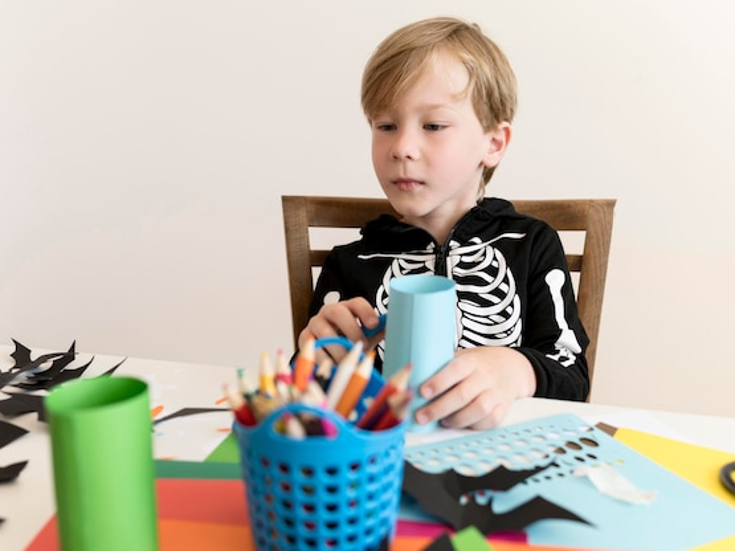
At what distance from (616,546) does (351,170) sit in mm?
1324

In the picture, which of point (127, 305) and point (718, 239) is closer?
point (718, 239)

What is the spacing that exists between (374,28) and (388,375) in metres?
1.19

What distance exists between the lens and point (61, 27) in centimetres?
189

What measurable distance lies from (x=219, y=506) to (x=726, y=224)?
140 centimetres

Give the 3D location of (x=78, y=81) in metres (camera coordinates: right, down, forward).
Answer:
(-0.80, -0.54, 1.91)

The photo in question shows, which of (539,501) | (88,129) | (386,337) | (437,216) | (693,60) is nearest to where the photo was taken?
(539,501)

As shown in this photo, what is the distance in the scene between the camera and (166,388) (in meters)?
0.80

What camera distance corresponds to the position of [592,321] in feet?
3.56

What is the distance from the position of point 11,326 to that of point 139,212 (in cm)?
63

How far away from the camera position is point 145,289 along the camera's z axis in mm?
2002

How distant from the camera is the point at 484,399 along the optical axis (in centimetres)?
67

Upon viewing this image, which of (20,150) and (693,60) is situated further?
(20,150)

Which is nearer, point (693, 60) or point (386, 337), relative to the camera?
point (386, 337)

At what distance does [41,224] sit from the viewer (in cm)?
205

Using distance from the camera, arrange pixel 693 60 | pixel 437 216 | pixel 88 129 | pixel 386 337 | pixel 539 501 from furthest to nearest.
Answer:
pixel 88 129 → pixel 693 60 → pixel 437 216 → pixel 386 337 → pixel 539 501

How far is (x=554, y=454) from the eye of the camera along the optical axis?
0.63m

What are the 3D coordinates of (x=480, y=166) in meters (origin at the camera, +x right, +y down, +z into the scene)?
(0.18, -0.18, 1.12)

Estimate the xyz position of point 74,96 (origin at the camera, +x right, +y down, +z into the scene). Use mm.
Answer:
(-812, -498, 1925)

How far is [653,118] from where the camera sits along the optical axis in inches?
60.8

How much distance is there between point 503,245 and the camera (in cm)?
107

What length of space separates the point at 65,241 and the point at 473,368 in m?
1.70

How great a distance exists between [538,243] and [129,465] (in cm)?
77
